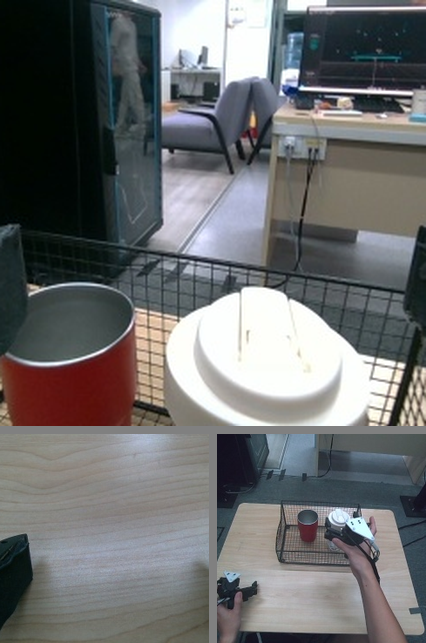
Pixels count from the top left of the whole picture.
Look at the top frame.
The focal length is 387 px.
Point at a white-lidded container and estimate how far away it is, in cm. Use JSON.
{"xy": [267, 364], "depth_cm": 14.5}
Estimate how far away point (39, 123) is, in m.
1.332
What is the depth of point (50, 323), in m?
0.277
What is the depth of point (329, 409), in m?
0.140
